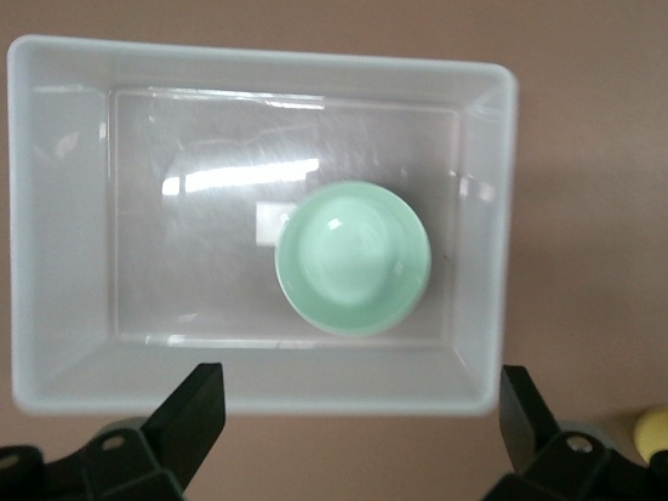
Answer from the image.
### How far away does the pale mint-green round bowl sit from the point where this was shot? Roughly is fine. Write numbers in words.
Four hundred fourteen millimetres

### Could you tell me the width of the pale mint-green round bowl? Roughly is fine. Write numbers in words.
One hundred twenty-two millimetres

